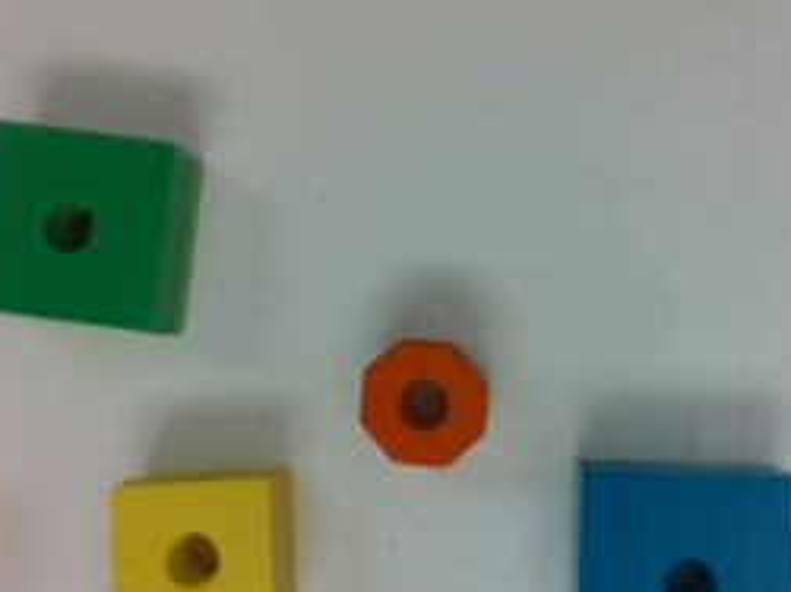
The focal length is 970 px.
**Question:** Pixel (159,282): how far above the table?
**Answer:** Its height is 1.0in.

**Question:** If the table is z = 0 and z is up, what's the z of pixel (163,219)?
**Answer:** Its height is 1.1in.

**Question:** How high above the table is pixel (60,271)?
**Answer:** Its height is 1.1in.

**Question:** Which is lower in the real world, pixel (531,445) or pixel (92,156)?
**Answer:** It's pixel (531,445).

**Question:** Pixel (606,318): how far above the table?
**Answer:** It's 0.0in up.

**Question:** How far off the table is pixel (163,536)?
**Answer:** Its height is 1.1in.

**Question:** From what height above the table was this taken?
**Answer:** The camera is at 13.0in.

